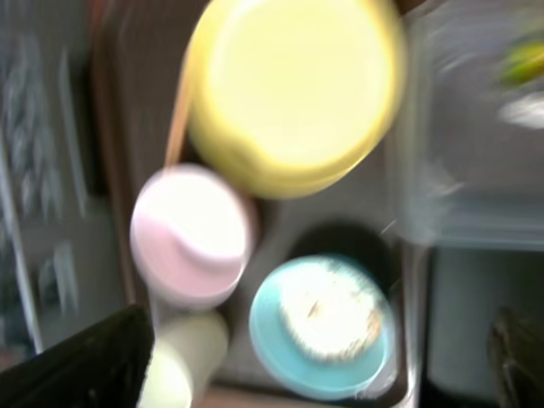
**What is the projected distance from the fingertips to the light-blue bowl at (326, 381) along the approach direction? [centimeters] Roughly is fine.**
The along-axis distance from the fingertips to the light-blue bowl at (326, 381) works out to 16 centimeters.

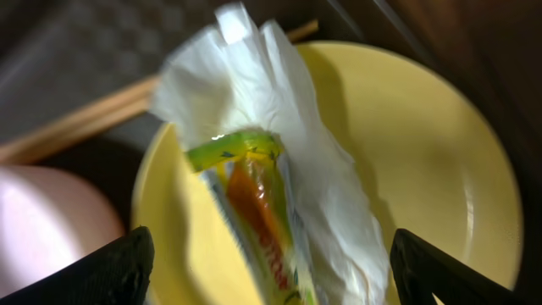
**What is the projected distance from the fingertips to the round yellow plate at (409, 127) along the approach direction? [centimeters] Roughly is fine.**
The along-axis distance from the fingertips to the round yellow plate at (409, 127) works out to 6 centimeters.

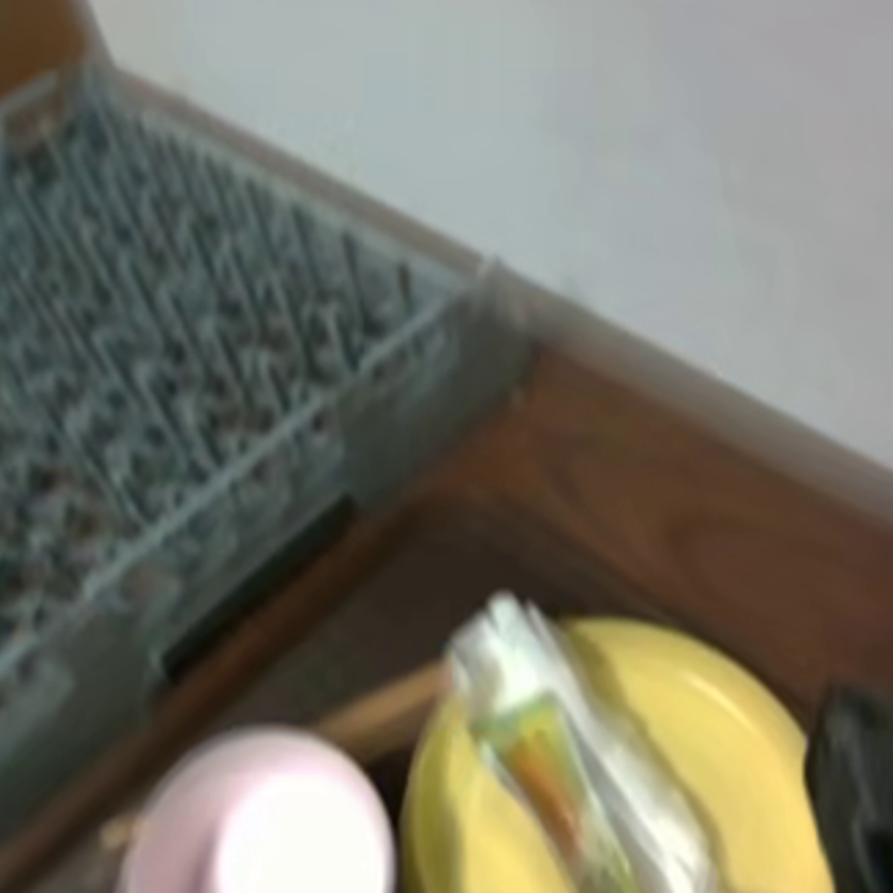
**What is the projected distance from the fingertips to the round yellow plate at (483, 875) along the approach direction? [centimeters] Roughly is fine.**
The along-axis distance from the fingertips to the round yellow plate at (483, 875) works out to 22 centimeters.

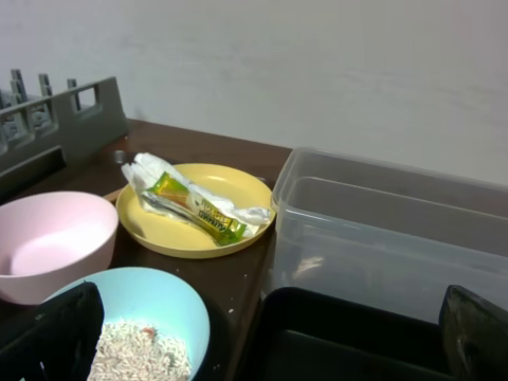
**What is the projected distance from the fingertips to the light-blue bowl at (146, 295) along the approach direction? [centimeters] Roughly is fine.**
The along-axis distance from the fingertips to the light-blue bowl at (146, 295) works out to 14 centimeters.

